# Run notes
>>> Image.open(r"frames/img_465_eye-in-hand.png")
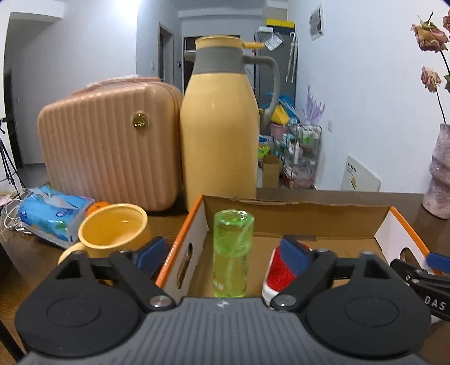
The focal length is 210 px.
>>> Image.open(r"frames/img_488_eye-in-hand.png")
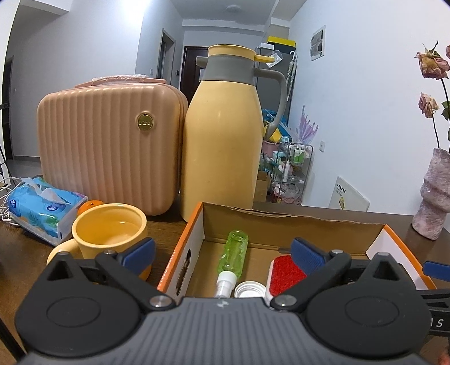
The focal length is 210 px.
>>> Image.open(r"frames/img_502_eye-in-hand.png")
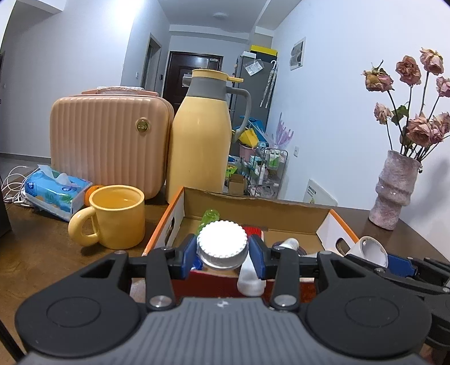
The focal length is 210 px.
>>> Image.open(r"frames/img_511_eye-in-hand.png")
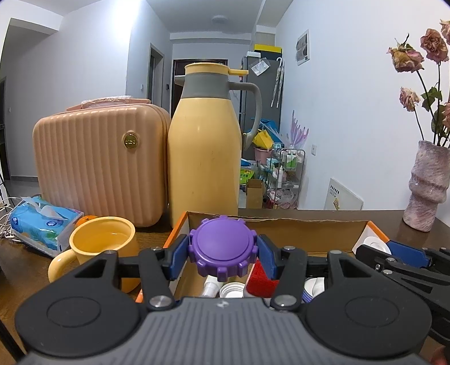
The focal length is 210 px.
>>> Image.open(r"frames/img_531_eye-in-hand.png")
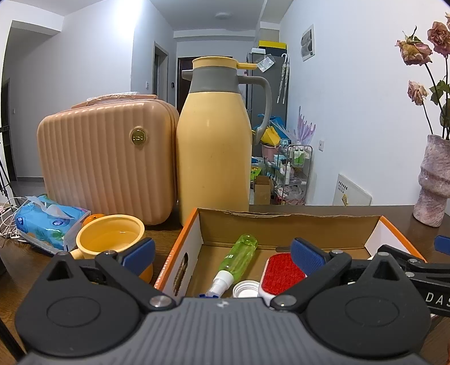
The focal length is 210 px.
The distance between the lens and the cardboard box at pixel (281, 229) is 33 cm.
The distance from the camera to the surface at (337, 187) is 136 cm.
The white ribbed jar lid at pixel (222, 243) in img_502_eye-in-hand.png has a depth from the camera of 14 cm.
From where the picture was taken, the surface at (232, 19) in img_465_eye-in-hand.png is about 345 cm away.
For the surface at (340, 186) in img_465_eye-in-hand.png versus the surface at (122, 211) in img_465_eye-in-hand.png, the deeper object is the surface at (340, 186) in img_465_eye-in-hand.png.
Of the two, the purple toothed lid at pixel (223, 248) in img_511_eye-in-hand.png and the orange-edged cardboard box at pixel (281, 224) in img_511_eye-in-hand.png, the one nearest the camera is the purple toothed lid.
